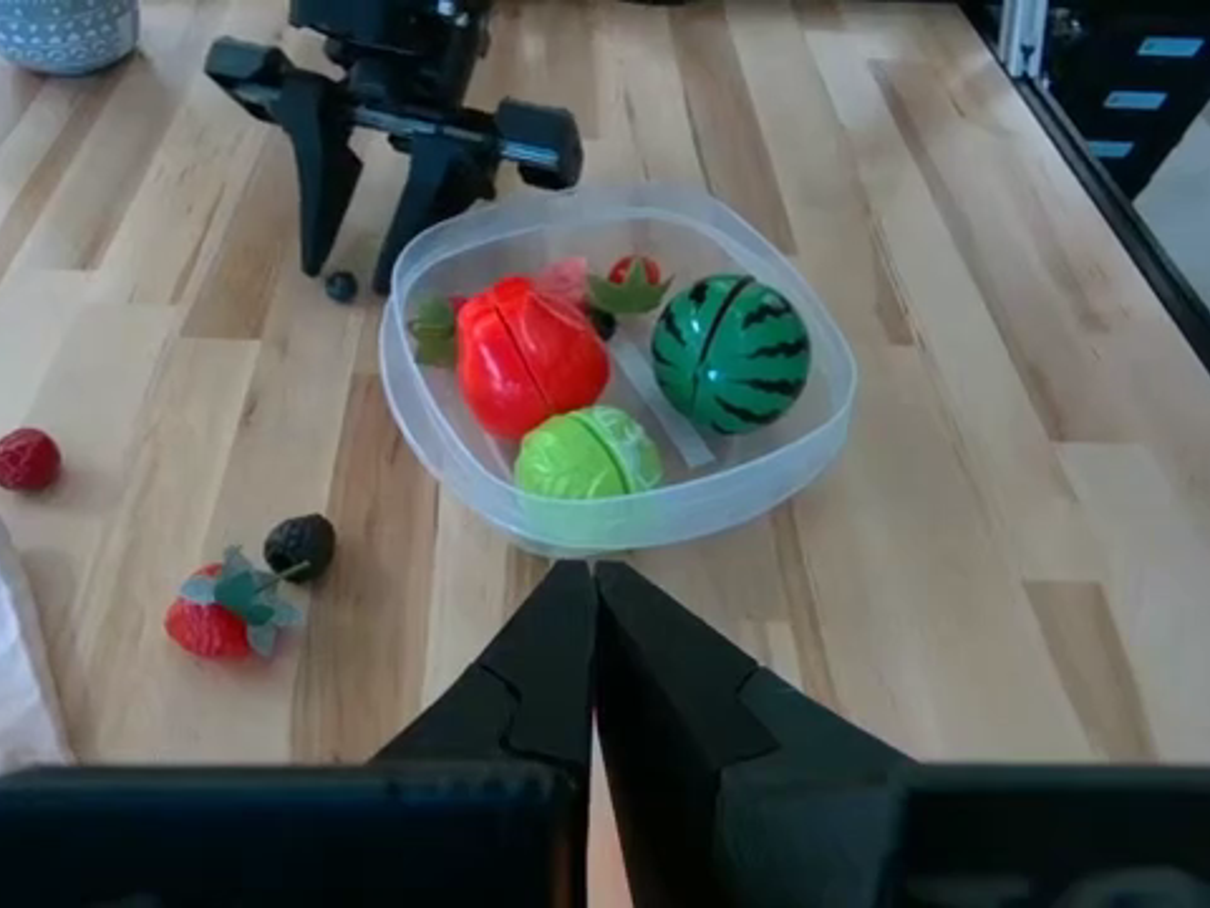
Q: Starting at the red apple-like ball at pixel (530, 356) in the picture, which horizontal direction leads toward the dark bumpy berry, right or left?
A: left
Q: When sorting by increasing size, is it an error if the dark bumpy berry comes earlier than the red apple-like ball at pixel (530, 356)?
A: no
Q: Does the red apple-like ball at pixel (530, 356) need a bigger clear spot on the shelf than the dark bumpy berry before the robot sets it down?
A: yes
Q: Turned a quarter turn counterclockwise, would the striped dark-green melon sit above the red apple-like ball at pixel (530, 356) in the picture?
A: yes
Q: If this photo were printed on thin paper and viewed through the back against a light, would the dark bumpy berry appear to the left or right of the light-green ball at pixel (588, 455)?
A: right
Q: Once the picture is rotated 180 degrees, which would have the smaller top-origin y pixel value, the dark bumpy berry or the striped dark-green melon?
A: the dark bumpy berry
